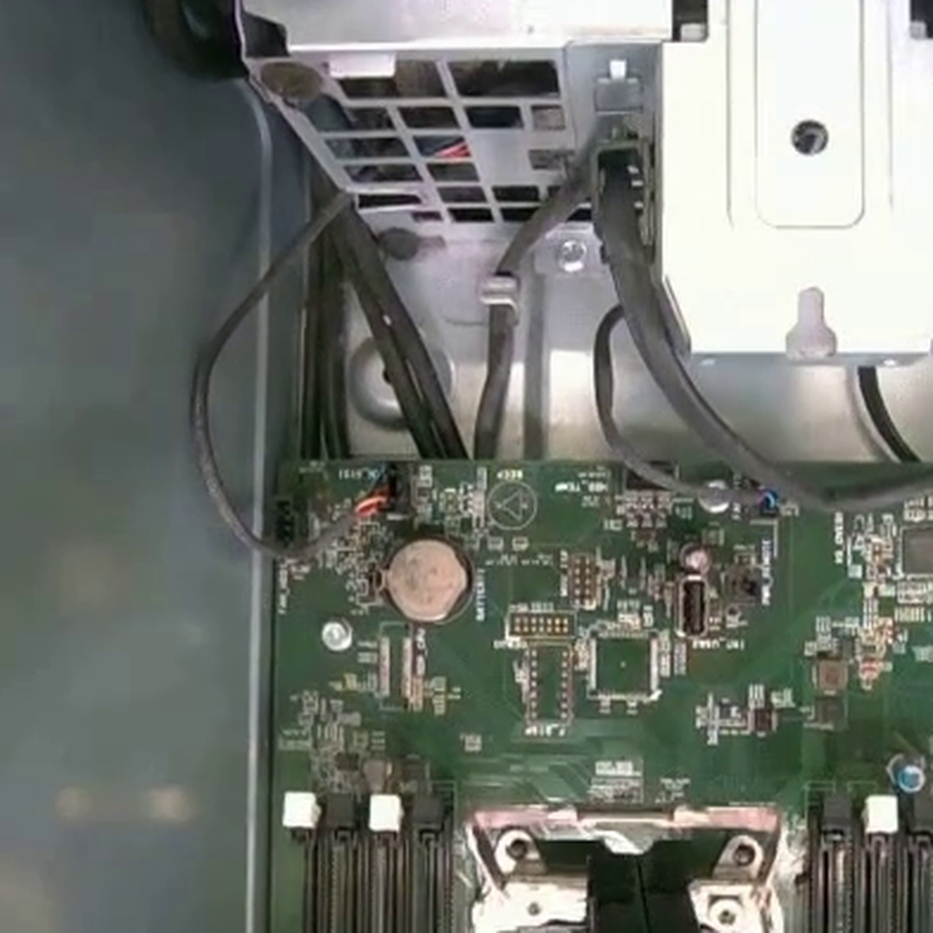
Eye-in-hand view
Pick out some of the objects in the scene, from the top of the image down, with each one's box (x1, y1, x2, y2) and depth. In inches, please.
black cable: [472, 140, 596, 458]; 9.9 in
black cable: [294, 190, 332, 461]; 9.9 in
black cable: [190, 192, 356, 560]; 8.7 in
black cable: [335, 209, 468, 458]; 9.7 in
black cable: [316, 237, 351, 461]; 10.0 in
black cable: [857, 366, 921, 463]; 9.2 in

